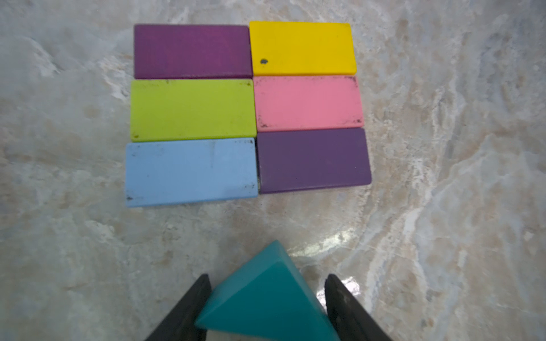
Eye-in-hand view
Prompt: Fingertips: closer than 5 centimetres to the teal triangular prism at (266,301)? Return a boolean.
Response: true

